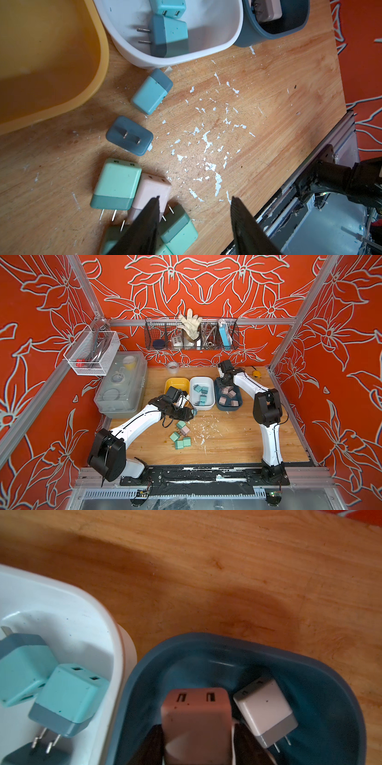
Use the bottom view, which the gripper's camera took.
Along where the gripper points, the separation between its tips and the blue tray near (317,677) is 1.1 in.
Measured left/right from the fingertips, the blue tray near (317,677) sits 3.4 in to the right.
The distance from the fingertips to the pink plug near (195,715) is 0.9 in.
